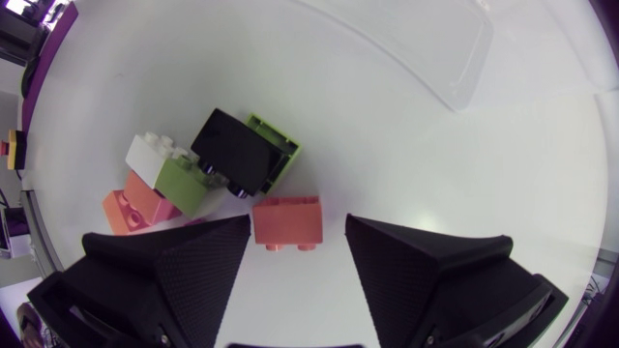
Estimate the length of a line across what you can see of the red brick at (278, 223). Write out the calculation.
Physical size ~ 3.6 cm
Endpoints: (251, 223), (322, 223)
Size in pixels = 322 - 251 = 71 px
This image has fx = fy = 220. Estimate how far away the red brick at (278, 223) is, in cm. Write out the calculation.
Distance from the camera = focal length * physical size / size in pixels = 220 * 3.6 / 71 = 11.2 cm
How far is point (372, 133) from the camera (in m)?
0.126
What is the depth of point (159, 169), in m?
0.103
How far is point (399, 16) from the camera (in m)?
0.127
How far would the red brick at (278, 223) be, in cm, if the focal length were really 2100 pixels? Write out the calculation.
Distance from the camera = focal length * physical size / size in pixels = 2100 * 3.6 / 71 = 106.5 cm
